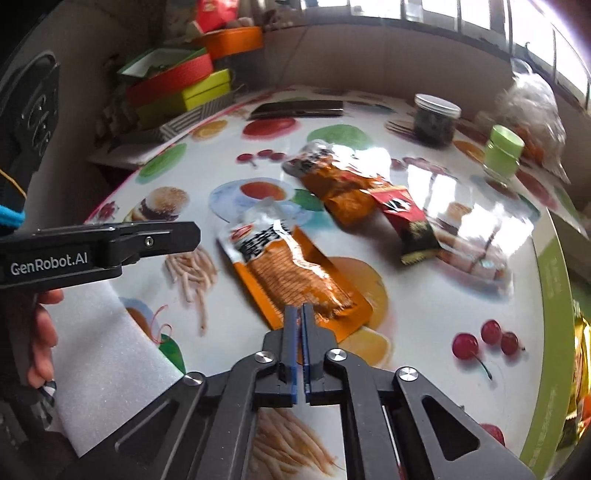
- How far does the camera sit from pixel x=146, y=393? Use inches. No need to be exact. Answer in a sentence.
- The camera sees pixel x=146, y=393 at a depth of 4 inches.
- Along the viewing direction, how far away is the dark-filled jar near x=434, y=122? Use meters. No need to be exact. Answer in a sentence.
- The dark-filled jar near x=434, y=122 appears at a camera distance of 0.23 meters.
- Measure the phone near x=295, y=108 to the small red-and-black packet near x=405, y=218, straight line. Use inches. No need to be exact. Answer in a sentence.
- The 3D distance between the phone near x=295, y=108 and the small red-and-black packet near x=405, y=218 comes to 12 inches.
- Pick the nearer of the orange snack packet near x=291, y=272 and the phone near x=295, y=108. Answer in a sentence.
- Between the phone near x=295, y=108 and the orange snack packet near x=291, y=272, the nearer to the camera turns out to be the orange snack packet.
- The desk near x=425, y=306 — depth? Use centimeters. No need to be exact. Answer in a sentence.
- The desk near x=425, y=306 is at a depth of 12 centimeters.
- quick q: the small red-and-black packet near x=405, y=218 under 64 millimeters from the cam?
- No.
